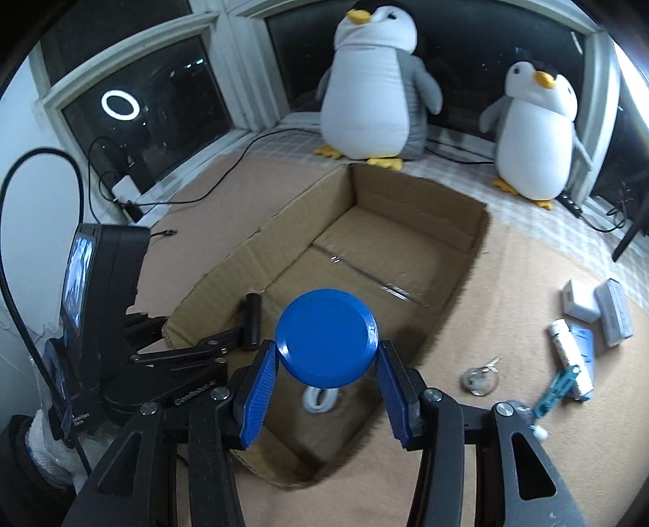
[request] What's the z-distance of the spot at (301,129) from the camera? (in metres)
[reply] 0.503 m.
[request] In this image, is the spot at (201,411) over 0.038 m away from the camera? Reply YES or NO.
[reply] YES.
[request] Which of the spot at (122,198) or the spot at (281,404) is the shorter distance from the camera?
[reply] The spot at (281,404).
